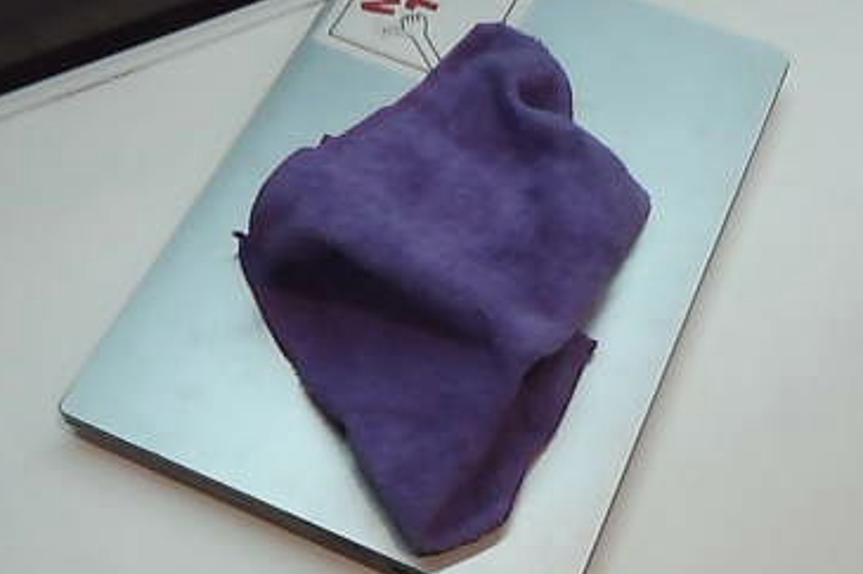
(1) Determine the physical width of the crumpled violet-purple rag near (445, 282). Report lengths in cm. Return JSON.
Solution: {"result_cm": 17.4}
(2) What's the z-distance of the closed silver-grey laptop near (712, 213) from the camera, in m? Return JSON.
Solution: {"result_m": 0.498}
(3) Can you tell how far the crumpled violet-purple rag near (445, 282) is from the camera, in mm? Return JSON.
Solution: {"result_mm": 407}
